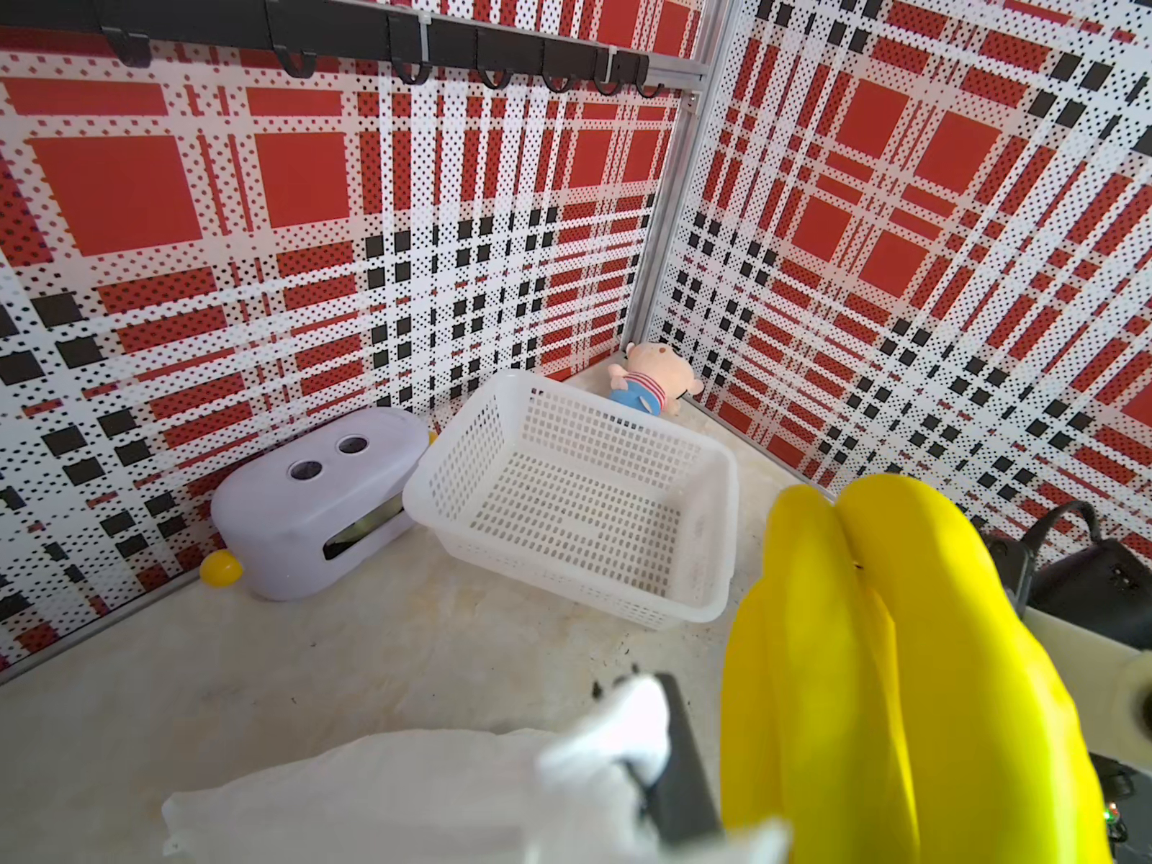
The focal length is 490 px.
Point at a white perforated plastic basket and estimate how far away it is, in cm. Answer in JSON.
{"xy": [564, 490], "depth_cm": 67.8}
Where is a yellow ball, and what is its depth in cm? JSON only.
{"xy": [223, 571], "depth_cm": 43.6}
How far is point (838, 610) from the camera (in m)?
0.129
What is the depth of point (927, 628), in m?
0.113
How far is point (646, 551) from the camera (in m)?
0.641
